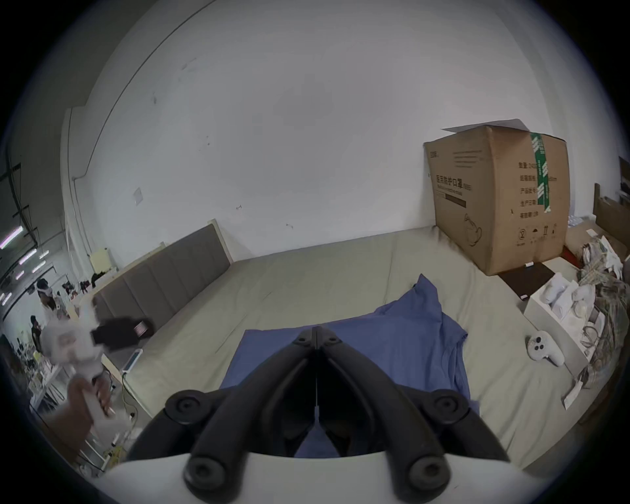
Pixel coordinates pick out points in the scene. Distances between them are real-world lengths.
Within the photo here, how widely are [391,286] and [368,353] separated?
28.5cm

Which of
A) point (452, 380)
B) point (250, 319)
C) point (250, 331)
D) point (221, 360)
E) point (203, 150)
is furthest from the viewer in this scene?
point (203, 150)

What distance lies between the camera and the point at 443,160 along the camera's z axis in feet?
2.190

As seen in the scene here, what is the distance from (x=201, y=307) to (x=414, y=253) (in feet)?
3.576

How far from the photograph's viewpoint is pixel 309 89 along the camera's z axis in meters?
0.818

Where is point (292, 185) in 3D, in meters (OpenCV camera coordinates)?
(-0.141, -0.414, 1.103)

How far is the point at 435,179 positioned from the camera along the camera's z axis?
83.6cm

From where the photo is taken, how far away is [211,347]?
541 mm

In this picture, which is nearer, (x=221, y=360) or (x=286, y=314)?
(x=221, y=360)

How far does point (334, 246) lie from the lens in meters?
1.100

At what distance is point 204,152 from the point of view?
1.105m

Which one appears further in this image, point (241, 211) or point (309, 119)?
point (241, 211)

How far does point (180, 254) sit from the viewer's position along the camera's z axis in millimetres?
964

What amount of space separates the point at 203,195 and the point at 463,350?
1.694 metres

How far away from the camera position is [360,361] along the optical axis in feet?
0.234

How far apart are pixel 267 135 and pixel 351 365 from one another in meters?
1.244

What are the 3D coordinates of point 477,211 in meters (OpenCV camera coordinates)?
(0.589, -0.147, 0.498)

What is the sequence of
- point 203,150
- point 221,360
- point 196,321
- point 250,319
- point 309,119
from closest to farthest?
point 221,360 < point 250,319 < point 196,321 < point 309,119 < point 203,150

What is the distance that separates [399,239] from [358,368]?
994 millimetres

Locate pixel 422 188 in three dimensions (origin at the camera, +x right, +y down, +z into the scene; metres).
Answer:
(0.630, -0.374, 0.940)

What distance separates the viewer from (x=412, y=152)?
34.05 inches

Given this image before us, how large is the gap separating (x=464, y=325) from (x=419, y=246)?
0.511 m

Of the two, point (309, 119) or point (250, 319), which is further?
point (309, 119)
